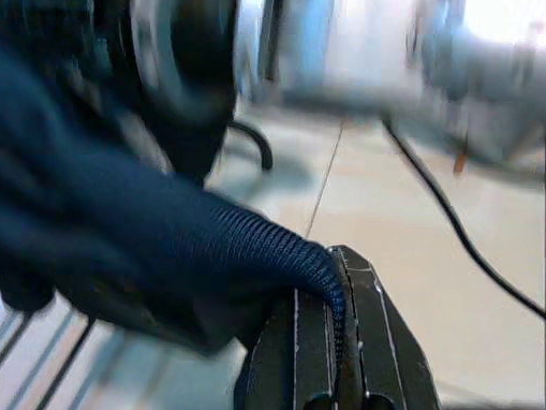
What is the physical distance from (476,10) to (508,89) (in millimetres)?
25

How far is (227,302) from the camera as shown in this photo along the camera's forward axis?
96mm

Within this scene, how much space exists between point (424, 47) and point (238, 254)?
0.091 meters

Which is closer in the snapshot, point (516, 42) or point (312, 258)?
point (312, 258)

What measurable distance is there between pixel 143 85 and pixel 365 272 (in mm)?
101

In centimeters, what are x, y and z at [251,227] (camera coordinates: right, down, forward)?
(-0.4, 0.4, 8.9)

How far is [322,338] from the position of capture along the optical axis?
0.072 meters

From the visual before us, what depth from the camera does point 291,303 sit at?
0.078 meters

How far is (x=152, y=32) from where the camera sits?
0.481 feet

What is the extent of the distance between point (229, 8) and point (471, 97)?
8.7 cm

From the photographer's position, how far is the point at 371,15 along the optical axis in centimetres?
13.8

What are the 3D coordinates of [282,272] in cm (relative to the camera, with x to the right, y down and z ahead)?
(0.2, 1.3, 8.2)

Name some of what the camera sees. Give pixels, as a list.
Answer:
- navy garment (114, 239)

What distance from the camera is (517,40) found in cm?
11.8

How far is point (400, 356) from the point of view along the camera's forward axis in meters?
0.070

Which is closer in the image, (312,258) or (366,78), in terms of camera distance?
(312,258)

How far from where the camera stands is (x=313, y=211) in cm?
100.3

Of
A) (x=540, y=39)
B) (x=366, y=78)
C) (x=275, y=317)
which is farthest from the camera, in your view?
(x=366, y=78)
